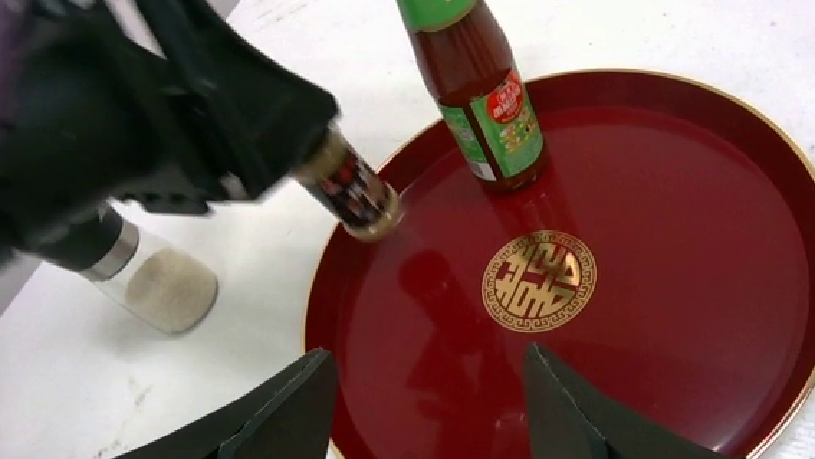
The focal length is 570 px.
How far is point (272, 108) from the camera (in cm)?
25.2
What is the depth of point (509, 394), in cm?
31.0
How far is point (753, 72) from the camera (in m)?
0.36
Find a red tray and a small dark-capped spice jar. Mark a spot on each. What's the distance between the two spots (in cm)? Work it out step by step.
Red tray: pixel (669, 258), depth ≈ 31.3 cm
Small dark-capped spice jar: pixel (337, 176), depth ≈ 31.5 cm
Difference across the image ≈ 19.0 cm
Depth difference = 31.5 − 31.3 = 0.2 cm
Total distance = √(difference across the image² + depth difference²) = √(19.0² + 0.2²) = 19.0 cm
